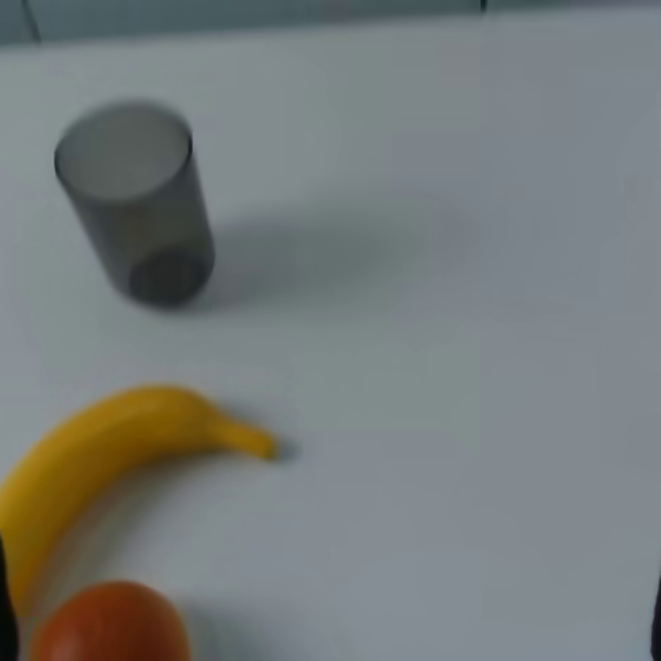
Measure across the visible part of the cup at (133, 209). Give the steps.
Physical span ≈ 6.2 cm
Endpoints: (87, 233), (199, 177)
Span in pixels = √((199 - 87)² + (233 - 177)²) = 125 px
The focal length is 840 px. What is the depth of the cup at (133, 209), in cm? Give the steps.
Depth = focal length · physical span / span in pixels = 840 · 6.2 / 125 = 41.7 cm
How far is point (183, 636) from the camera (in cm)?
34.9
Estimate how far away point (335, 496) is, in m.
0.419
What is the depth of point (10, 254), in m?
0.516
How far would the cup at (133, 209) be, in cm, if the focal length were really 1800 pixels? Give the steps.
Depth = focal length · physical span / span in pixels = 1800 · 6.2 / 125 = 89.3 cm
